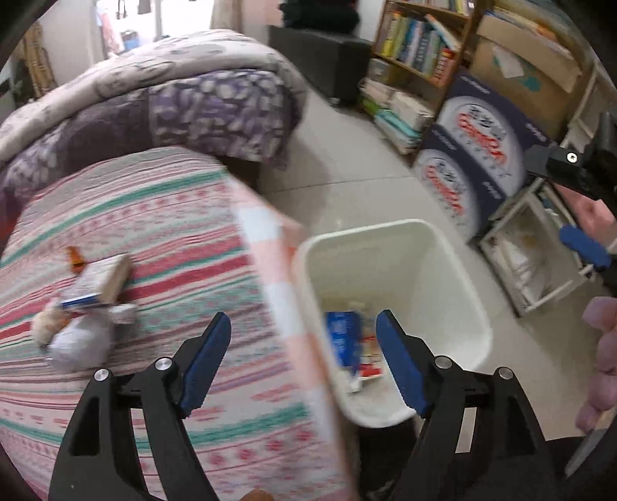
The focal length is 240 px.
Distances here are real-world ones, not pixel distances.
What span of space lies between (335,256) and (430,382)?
0.809 feet

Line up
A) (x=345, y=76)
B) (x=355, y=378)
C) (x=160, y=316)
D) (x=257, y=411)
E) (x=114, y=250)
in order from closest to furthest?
(x=257, y=411)
(x=160, y=316)
(x=114, y=250)
(x=355, y=378)
(x=345, y=76)

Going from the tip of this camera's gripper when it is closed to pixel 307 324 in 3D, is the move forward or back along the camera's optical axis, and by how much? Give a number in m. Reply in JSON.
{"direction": "forward", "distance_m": 0.099}

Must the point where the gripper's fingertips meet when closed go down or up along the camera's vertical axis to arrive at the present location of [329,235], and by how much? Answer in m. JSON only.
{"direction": "up", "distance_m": 0.058}

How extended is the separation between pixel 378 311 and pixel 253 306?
0.319 m

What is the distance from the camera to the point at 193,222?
0.270 m

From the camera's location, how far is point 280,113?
0.444 meters

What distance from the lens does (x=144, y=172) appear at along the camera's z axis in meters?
0.308

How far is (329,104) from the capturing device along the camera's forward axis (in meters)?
1.093

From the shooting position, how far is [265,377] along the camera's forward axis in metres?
0.193

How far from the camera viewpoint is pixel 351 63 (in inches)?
32.64

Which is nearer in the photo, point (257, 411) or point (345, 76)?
point (257, 411)

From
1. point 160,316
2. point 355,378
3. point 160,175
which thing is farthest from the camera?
point 355,378

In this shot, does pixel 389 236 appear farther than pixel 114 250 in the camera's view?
Yes

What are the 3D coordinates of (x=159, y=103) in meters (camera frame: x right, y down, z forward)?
(-0.282, -0.297, 0.331)

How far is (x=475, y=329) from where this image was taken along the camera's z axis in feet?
0.825

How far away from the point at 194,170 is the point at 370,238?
28.2 cm

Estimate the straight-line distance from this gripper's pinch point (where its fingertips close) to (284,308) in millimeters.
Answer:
103

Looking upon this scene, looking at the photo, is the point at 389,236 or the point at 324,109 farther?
the point at 324,109

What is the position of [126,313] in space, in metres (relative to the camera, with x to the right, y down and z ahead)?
(-0.157, 0.052, 0.163)

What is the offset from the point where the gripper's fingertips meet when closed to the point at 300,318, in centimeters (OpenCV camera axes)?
(-0.3, 2.8, 9.9)

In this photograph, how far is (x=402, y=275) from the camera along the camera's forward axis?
1.288 ft

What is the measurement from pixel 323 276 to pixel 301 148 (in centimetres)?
65.2

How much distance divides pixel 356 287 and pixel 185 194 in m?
0.325

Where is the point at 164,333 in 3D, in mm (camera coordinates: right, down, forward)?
(-139, 78, 198)

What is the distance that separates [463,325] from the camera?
275mm

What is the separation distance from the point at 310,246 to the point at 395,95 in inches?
34.77
